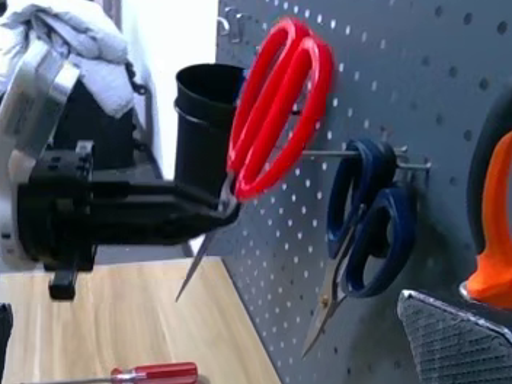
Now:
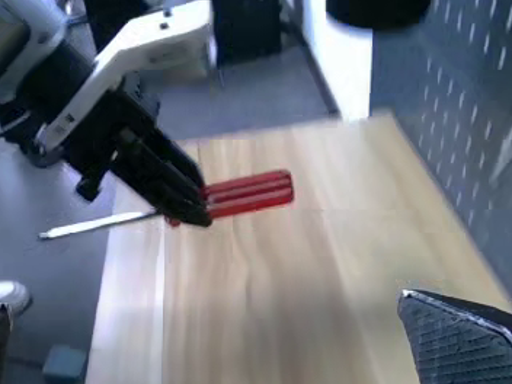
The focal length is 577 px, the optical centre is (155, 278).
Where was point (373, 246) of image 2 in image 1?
[203, 367]
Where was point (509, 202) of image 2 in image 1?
[293, 342]
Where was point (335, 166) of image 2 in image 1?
[177, 299]
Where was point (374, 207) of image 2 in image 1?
[205, 335]
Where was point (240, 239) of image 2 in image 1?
[103, 357]
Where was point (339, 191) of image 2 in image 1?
[180, 320]
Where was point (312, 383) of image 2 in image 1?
out of view
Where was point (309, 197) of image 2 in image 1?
[157, 324]
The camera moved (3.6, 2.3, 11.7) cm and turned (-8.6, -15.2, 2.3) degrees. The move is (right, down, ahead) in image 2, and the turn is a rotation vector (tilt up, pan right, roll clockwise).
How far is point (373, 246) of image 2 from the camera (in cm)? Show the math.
In image 1: (203, 367)
Lens distortion: small
Corrected for the turn = (203, 367) rotated by (8.6, 15.2, -2.3) degrees = (365, 277)
Parallax in y = 277 − 246 = 31 px
Pixels from centre = 277 − 278 = -1 px
Depth = (focal length × move down − pixels from centre × move ahead) / parallax = (577 × 2.3 − (-1) × 11.7) / 31 = (1327.1 − (-11.7)) / 31 = 1338.8 / 31 = 43.2 cm
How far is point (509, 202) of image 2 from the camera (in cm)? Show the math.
In image 1: (293, 342)
Lens distortion: small
Corrected for the turn = (293, 342) rotated by (8.6, 15.2, -2.3) degrees = (470, 247)
Parallax in y = 247 − 202 = 45 px
Pixels from centre = 247 − 278 = -31 px
Depth = (focal length × move down − pixels from centre × move ahead) / parallax = (577 × 2.3 − (-31) × 11.7) / 45 = (1327.1 − (-362.7)) / 45 = 1689.8 / 45 = 37.6 cm
